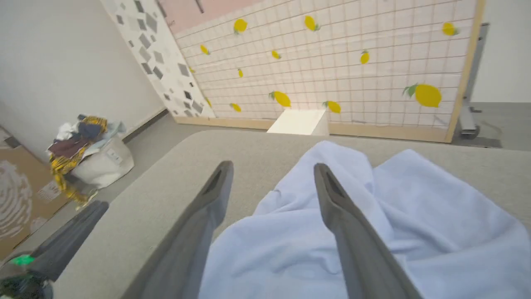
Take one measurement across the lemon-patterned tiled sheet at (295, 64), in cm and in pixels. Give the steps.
Actual size ≈ 125.4 cm
Opposite edges: (188, 64), (464, 64)
Size in the image = 464 - 188 = 276 px
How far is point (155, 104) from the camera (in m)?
2.04
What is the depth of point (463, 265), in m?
0.19
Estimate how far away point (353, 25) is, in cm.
68.0
